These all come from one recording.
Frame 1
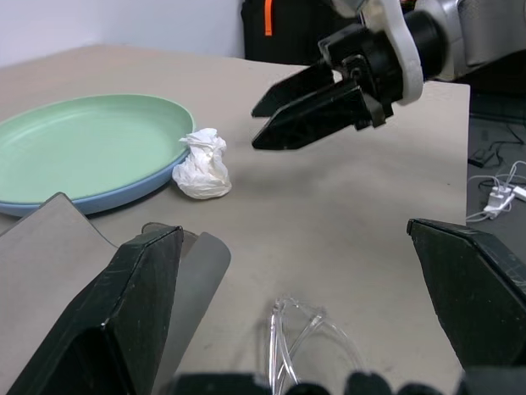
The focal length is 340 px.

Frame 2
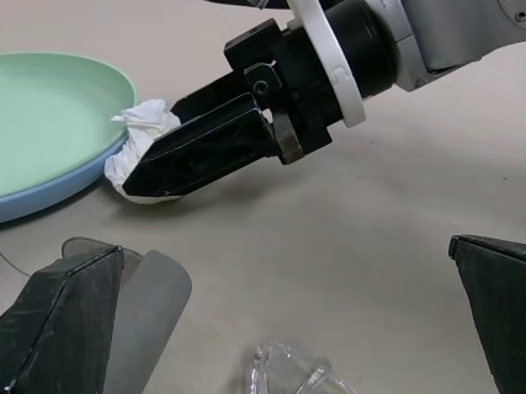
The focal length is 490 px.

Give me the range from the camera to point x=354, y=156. 31.6 centimeters
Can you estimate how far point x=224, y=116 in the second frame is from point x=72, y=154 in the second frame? 12.3 centimeters
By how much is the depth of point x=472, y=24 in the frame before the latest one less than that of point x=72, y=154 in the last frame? 9.0 centimeters
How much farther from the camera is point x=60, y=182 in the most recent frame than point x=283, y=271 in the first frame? 3.7 centimeters
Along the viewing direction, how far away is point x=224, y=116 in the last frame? 22.6 centimeters
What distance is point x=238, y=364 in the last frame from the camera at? 18.7 centimeters
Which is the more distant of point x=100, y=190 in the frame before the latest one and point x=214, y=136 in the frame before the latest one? Point x=214, y=136 in the frame before the latest one
